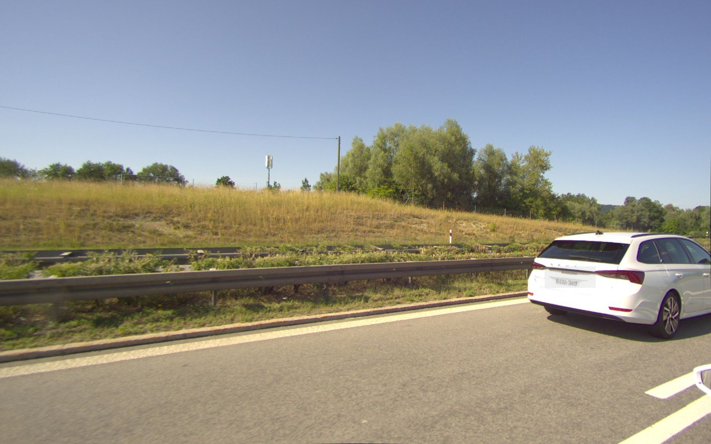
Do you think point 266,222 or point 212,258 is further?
point 266,222

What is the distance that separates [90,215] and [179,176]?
350 inches

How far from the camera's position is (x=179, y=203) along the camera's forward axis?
24.8 meters

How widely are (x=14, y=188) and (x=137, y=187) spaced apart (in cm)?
645

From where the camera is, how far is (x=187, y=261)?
6.87 meters

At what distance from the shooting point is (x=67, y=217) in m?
20.4

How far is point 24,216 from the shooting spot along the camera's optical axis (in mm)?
19531

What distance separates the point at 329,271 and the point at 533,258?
11.7 ft

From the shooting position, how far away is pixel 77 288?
15.4ft

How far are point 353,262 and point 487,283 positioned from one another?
3145 millimetres

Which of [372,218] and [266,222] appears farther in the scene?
[372,218]

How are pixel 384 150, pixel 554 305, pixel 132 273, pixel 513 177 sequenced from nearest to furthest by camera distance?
pixel 554 305 < pixel 132 273 < pixel 384 150 < pixel 513 177

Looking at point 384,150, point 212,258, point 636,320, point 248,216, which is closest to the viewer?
point 636,320

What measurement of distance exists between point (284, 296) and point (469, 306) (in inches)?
143

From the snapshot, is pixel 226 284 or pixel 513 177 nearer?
pixel 226 284

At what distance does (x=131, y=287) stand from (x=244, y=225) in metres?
20.3

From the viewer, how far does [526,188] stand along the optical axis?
6445 cm

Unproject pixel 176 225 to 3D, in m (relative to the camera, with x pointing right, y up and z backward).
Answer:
(-11.55, -0.03, -23.14)

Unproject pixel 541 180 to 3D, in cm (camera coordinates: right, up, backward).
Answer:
(3426, 795, -6817)

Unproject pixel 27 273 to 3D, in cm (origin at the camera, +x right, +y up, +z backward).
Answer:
(-449, -64, -495)

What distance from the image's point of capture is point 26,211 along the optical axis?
64.7ft

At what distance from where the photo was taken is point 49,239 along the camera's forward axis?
735 inches

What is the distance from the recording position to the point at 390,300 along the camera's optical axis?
6740 mm
